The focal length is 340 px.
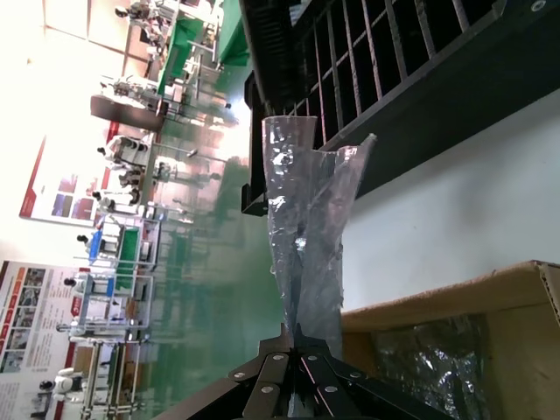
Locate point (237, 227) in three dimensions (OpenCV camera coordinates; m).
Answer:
(-0.394, 0.192, 3.382)

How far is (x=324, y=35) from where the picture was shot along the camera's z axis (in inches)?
23.43

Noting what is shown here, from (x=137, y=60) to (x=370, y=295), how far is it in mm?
7903

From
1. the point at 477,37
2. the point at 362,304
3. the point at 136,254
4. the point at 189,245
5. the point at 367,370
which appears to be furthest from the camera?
the point at 136,254

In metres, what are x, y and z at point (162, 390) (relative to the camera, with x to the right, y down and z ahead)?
(-1.547, 2.443, 4.561)

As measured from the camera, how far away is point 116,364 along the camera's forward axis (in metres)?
5.570

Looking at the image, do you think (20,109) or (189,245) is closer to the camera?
(189,245)

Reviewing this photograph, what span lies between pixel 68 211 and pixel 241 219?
5.132 metres

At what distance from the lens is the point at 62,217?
21.998 feet

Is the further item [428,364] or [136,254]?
[136,254]

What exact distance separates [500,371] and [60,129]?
327.92 inches

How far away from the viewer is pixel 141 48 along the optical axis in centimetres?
690.9

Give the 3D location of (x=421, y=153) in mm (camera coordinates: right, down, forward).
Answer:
(203, -77, 484)

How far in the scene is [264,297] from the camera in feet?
8.551

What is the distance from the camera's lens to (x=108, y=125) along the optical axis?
7.367 m

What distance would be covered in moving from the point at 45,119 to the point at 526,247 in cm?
840.2

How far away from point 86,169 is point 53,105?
4.697 feet

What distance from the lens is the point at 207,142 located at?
489.3 centimetres

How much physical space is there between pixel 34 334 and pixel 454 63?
769.4 cm

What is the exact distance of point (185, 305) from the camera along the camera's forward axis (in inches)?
175.47

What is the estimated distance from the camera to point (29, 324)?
6.079m

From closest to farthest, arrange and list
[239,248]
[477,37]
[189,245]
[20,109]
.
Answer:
[477,37] < [239,248] < [189,245] < [20,109]

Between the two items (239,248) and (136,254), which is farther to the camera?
(136,254)
